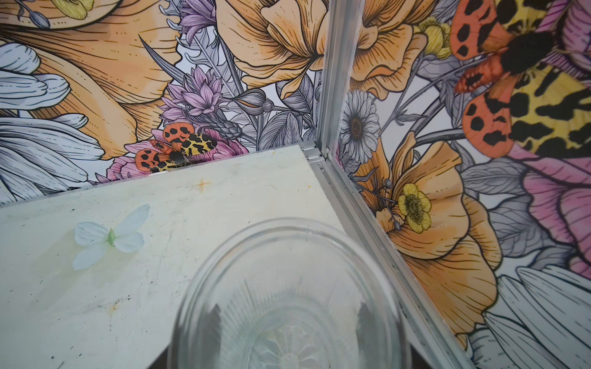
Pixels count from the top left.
(1) How wide do my fingers need to spread to hold the bud seen at (251, 99) in cm?
Solution: Edge to edge, the bud seen at (251, 99) spans 4.8 cm.
(2) Which one is more distant from the lens: the stem seen at (448, 135) or the bud seen at (251, 99)?
Solution: Comparing how far the stem seen at (448, 135) and the bud seen at (251, 99) are from the camera, the farther is the bud.
